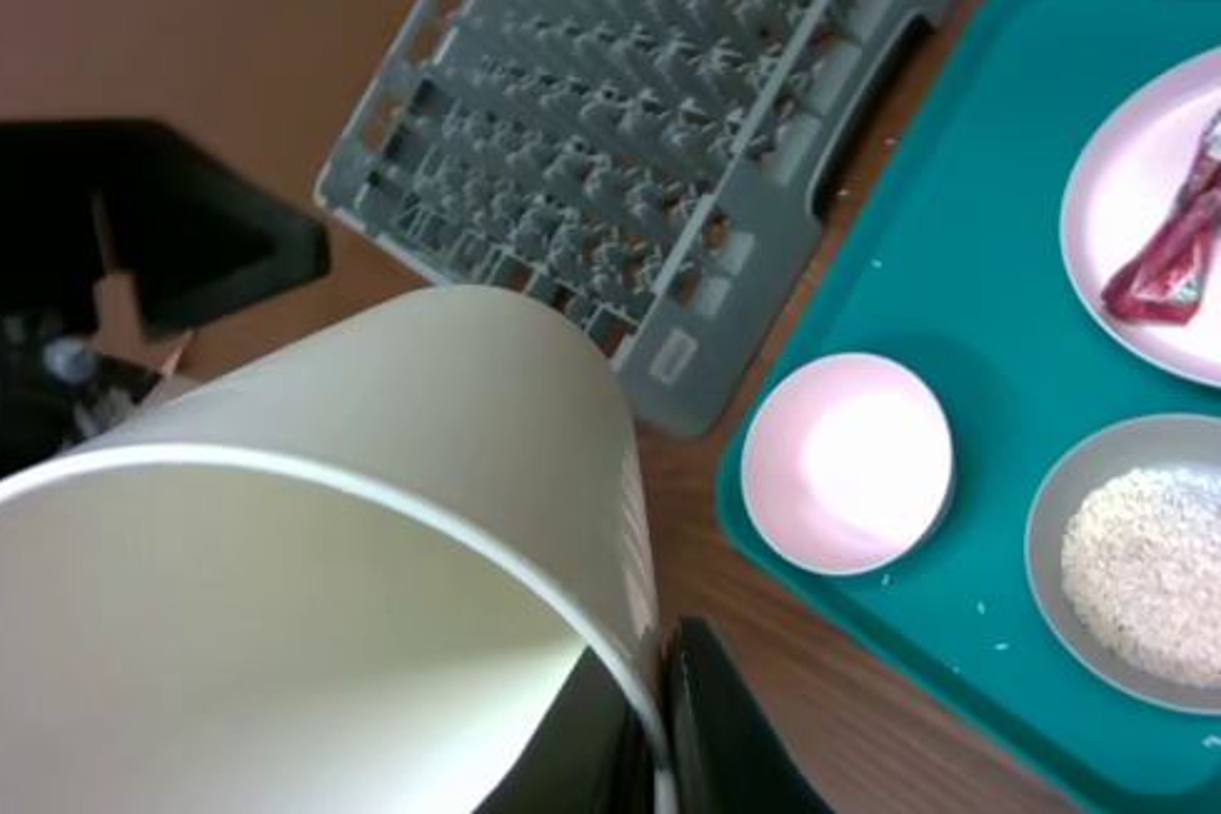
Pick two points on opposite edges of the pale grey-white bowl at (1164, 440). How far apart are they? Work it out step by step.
Actual size: about 12.1 cm
Edge pixels: (1199, 415), (1199, 712)
Apparent size = 712 - 415 = 297 px
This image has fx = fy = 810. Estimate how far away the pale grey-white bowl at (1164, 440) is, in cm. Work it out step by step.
Distance from the camera = focal length * actual size / apparent size = 810 * 12.1 / 297 = 33.0 cm
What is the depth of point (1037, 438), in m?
0.42
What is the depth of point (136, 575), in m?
0.10
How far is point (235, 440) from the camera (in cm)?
6.6
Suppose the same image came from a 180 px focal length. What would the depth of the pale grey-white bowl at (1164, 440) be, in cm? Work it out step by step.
Distance from the camera = focal length * actual size / apparent size = 180 * 12.1 / 297 = 7.3 cm
